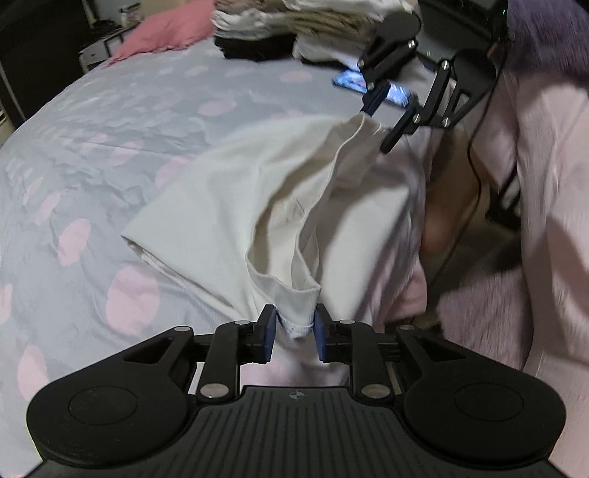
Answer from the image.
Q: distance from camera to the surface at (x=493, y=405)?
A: 45 mm
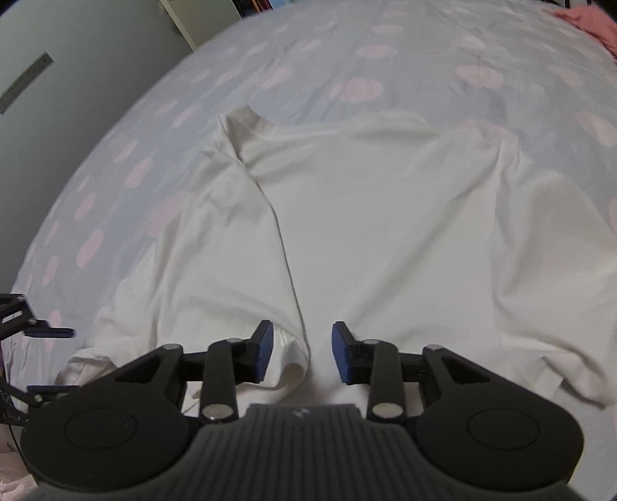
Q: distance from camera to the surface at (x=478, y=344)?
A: 147 mm
